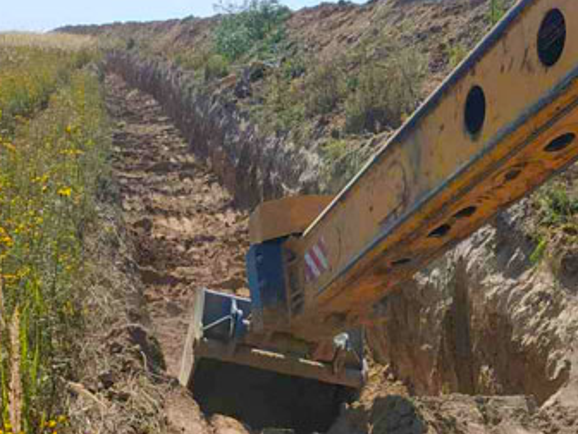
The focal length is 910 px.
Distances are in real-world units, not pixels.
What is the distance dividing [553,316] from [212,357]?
2.17 metres

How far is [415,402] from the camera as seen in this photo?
200 inches

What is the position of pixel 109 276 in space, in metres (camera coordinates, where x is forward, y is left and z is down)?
(7.26, 1.43, 0.47)

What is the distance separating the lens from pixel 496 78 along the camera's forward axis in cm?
314

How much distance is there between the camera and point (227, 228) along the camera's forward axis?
1217 centimetres

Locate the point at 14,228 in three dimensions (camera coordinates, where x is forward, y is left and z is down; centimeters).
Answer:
(591, 178, 7)

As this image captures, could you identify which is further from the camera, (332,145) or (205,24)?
(205,24)

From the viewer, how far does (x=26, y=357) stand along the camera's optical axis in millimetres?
4180

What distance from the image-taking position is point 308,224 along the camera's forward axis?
17.2 feet

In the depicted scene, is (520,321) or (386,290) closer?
(386,290)

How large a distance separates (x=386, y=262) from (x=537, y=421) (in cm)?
105

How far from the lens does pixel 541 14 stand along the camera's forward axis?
2877 millimetres

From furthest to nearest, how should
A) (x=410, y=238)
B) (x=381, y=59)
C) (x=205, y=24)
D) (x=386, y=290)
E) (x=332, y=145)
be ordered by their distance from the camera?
(x=205, y=24)
(x=381, y=59)
(x=332, y=145)
(x=386, y=290)
(x=410, y=238)

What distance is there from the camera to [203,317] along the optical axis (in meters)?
6.33

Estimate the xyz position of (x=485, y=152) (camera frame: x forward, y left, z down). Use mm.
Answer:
(3231, -692, -227)

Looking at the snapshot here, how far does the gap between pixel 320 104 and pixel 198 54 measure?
14.7 meters

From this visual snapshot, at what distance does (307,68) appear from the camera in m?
14.6

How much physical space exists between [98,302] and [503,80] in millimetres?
3685

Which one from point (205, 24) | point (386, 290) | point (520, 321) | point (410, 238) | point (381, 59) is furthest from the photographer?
point (205, 24)

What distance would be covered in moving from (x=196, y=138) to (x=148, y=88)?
11.7m

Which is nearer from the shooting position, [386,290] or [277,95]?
[386,290]

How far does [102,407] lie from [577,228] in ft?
10.3

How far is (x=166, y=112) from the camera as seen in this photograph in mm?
23076
